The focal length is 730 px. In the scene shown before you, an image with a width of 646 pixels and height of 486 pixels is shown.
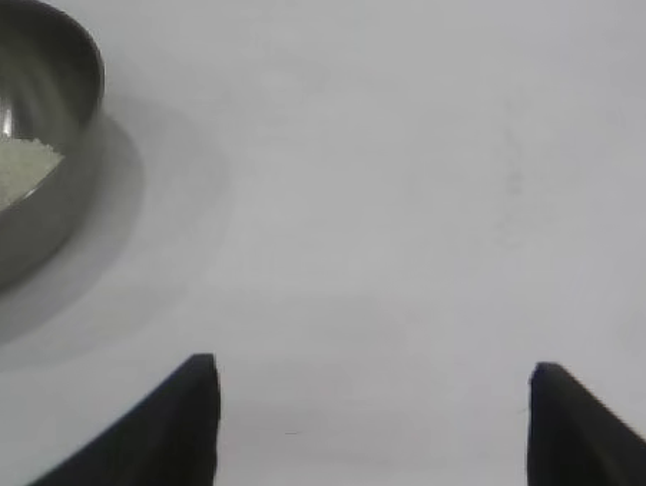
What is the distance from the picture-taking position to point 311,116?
43.7 cm

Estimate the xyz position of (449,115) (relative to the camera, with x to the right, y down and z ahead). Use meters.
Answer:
(0.075, -0.076, 0.433)

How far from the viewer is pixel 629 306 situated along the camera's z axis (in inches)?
13.61

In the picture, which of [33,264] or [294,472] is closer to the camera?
[294,472]

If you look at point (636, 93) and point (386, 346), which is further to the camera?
point (636, 93)

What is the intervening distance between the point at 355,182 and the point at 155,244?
11.0cm

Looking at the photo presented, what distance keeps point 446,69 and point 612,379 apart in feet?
0.737

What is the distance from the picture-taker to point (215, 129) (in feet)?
1.423

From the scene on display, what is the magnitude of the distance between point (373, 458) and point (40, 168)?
0.795ft

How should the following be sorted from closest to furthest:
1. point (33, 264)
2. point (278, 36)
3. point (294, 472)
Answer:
1. point (294, 472)
2. point (33, 264)
3. point (278, 36)

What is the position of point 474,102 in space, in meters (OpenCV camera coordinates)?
(0.092, -0.086, 0.439)

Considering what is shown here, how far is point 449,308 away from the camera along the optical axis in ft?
1.149

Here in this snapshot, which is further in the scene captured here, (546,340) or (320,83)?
(320,83)

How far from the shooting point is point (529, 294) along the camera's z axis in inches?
13.89

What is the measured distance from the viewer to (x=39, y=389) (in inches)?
13.27

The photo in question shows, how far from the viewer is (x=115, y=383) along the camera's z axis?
336 mm

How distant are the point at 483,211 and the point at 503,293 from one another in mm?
53

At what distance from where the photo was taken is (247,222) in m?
0.389

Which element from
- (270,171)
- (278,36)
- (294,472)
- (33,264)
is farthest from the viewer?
(278,36)

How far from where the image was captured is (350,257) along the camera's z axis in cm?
37.2

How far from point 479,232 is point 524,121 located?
0.304ft

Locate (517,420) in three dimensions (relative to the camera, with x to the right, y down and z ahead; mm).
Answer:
(84, 76, 314)

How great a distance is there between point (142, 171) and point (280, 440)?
179 millimetres
